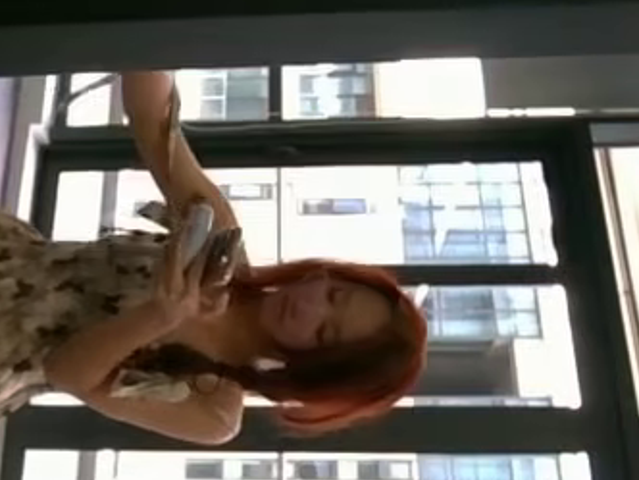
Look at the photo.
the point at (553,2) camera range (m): 0.420
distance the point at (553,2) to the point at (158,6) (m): 0.188
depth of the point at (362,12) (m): 0.419
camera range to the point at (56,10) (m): 0.421
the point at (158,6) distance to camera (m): 0.421
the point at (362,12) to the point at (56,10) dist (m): 0.153
